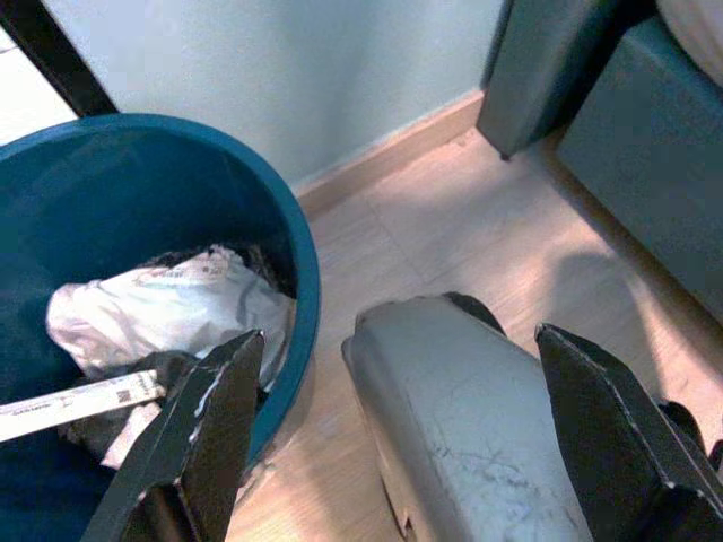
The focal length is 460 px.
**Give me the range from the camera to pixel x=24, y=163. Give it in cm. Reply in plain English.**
It's roughly 34.1 cm from the lens.

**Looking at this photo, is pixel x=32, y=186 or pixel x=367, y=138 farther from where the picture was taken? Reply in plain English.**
I'd go with pixel x=367, y=138.

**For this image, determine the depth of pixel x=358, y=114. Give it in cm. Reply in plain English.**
Looks like 55.3 cm.

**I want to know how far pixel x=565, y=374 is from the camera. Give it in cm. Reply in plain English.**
It's roughly 9.7 cm from the lens.

